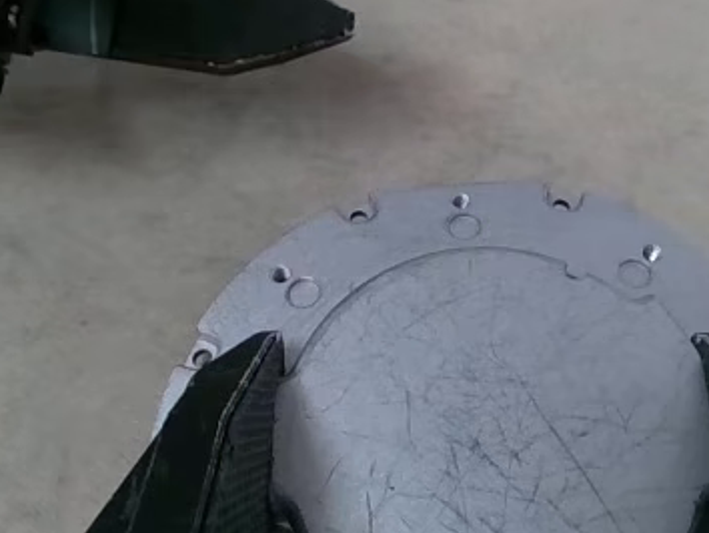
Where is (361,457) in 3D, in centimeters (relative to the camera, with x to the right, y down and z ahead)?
(0.1, 2.4, 9.9)

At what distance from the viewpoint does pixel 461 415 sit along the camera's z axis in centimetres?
10.0

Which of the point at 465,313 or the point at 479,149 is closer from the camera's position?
the point at 465,313

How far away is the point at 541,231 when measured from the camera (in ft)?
0.380

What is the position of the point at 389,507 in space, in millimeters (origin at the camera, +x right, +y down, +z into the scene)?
(4, 29, 95)

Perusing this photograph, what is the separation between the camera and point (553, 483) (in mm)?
95

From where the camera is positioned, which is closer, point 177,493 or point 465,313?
point 177,493

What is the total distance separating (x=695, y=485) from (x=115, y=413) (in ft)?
0.303

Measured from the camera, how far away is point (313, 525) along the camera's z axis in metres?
0.095

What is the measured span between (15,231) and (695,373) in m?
0.129

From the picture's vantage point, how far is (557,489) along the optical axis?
0.094 meters

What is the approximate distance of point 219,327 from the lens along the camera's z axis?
0.115m

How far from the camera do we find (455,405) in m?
0.101

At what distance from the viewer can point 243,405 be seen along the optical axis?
0.090m

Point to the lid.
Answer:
(491, 427)

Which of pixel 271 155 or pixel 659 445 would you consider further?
pixel 271 155

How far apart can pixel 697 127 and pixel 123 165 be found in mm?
123
